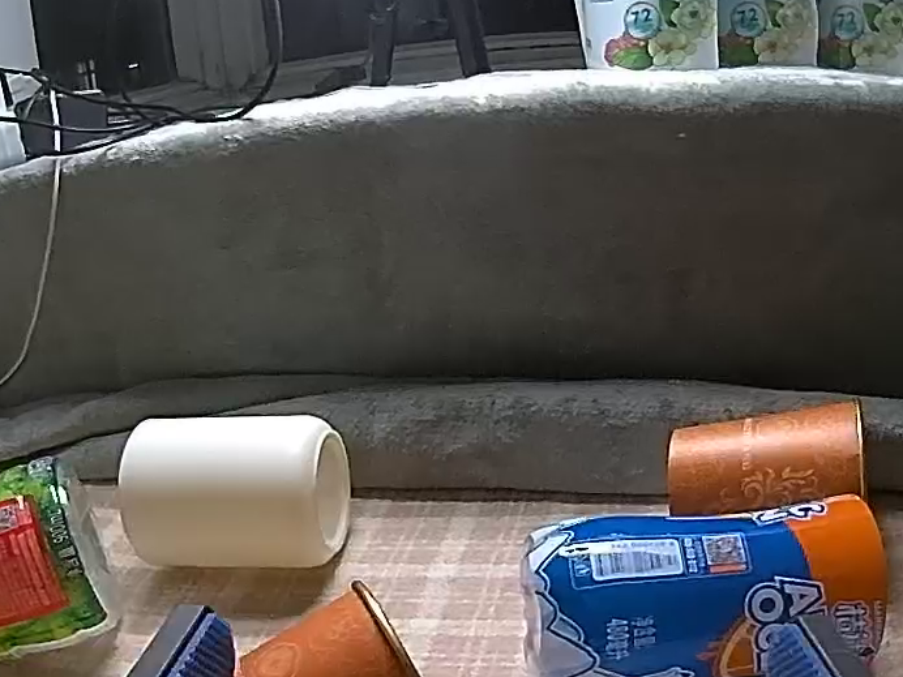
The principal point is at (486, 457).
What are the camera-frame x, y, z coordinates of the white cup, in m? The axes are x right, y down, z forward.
-0.114, 0.037, 0.344
